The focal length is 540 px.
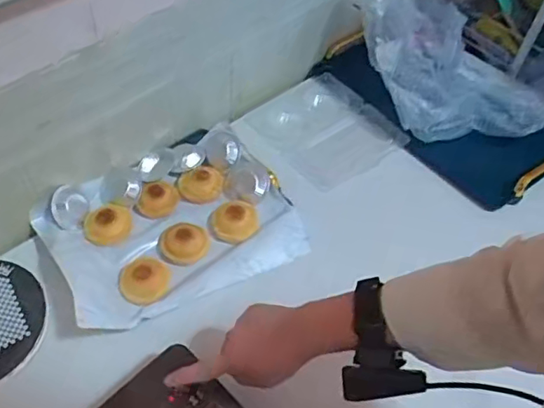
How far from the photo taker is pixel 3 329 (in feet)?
2.134

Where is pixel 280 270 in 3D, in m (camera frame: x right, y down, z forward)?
(0.009, 0.089, 0.744)

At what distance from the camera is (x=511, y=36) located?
101.0cm

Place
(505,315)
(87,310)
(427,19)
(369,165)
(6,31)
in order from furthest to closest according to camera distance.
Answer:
(427,19), (369,165), (87,310), (6,31), (505,315)

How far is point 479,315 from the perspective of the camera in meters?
0.462

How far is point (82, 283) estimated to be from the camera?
651 mm

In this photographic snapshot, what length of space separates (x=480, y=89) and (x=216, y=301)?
544 millimetres

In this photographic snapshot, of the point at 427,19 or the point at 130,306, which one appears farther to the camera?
the point at 427,19

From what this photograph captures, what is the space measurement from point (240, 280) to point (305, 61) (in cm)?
43.2

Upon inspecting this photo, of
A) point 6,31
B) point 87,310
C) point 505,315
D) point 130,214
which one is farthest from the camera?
point 130,214

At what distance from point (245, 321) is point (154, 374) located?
118 mm

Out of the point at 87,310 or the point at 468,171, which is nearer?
the point at 87,310

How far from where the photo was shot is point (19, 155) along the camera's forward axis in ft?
2.219

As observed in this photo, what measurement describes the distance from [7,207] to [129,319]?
0.764ft

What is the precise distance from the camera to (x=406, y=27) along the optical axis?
94.2cm

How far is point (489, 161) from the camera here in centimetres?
87.9

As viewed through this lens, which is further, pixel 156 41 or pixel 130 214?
pixel 130 214

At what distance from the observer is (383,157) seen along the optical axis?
875 millimetres

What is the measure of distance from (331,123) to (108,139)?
366 mm

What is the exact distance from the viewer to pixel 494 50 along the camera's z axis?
3.386 feet

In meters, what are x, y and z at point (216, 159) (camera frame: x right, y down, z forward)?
(-0.084, -0.067, 0.818)

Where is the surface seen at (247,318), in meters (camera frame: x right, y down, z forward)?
(-0.027, 0.120, 0.575)

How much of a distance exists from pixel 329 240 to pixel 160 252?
0.781 feet
